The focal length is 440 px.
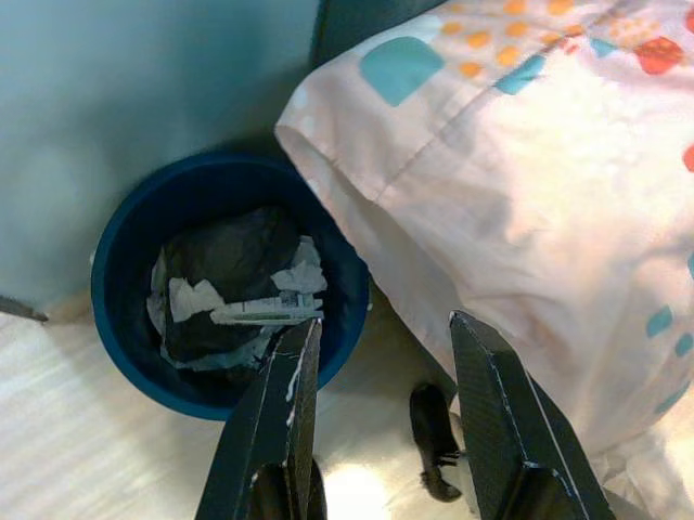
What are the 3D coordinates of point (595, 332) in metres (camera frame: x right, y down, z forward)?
(0.137, 0.041, 0.249)

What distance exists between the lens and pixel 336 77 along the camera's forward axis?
24.7cm

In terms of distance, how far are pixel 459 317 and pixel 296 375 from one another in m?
0.043

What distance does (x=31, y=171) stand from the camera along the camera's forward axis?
0.358 m

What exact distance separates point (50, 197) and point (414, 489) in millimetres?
634

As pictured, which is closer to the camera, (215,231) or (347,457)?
(215,231)

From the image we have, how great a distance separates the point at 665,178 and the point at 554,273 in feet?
0.284

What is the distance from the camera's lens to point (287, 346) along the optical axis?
95 mm

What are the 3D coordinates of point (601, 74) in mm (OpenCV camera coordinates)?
(140, -104, 248)

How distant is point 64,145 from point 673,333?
45.2cm

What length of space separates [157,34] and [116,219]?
19.5 cm

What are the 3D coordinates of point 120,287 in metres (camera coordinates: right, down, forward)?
(-0.244, 0.030, 0.468)

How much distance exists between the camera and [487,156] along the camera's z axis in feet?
0.756

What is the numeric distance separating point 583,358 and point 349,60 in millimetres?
219

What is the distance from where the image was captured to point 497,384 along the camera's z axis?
0.081 meters

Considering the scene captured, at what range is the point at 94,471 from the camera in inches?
24.22

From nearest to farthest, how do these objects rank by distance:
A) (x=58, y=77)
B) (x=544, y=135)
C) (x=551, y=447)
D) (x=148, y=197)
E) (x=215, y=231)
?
(x=551, y=447) < (x=544, y=135) < (x=58, y=77) < (x=148, y=197) < (x=215, y=231)

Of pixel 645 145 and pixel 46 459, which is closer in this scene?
pixel 645 145

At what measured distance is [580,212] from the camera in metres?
0.237

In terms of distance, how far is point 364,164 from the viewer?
0.834 ft

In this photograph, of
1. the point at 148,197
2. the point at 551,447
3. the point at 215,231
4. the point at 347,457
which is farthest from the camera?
the point at 347,457

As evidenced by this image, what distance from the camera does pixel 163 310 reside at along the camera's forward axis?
0.535 meters

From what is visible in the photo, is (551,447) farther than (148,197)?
No
